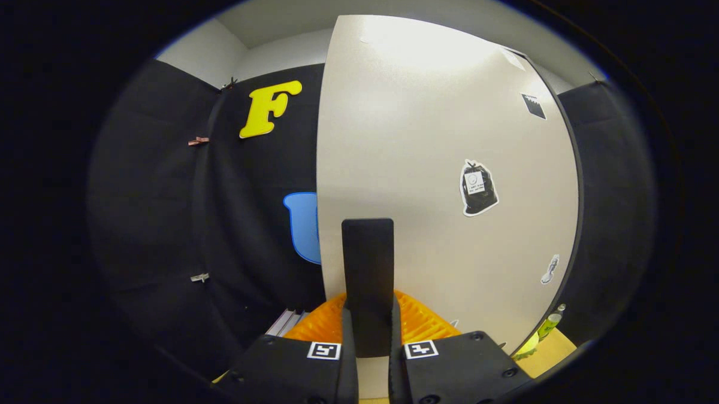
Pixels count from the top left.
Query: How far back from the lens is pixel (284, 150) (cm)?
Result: 66.6
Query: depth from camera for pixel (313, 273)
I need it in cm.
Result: 64.0
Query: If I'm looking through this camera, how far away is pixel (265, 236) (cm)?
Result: 64.6
